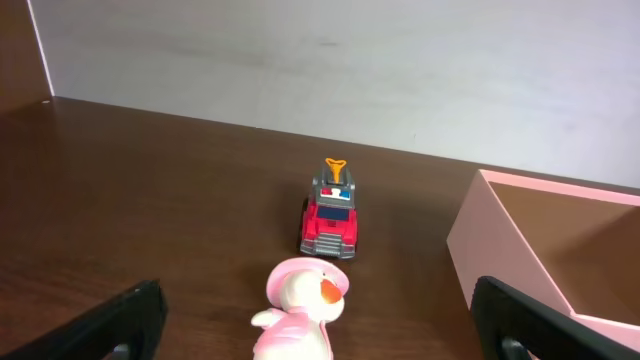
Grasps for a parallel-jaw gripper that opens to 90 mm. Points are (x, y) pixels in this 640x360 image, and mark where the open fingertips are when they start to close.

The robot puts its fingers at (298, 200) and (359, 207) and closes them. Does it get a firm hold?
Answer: Yes

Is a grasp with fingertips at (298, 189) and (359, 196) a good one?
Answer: Yes

